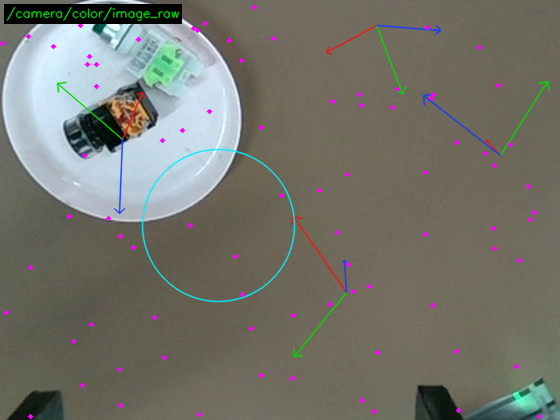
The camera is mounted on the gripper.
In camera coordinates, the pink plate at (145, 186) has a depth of 51.1 centimetres.
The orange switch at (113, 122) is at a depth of 45.3 centimetres.
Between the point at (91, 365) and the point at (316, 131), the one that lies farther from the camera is the point at (91, 365).
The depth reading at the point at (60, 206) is 51.7 centimetres.
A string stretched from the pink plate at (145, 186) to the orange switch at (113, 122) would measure 7.5 centimetres.
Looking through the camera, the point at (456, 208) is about 53.8 centimetres away.
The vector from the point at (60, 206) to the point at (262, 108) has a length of 19.6 centimetres.
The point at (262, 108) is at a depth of 48.6 centimetres.
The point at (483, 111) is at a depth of 49.7 centimetres.
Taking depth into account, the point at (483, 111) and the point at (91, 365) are 44.0 centimetres apart.
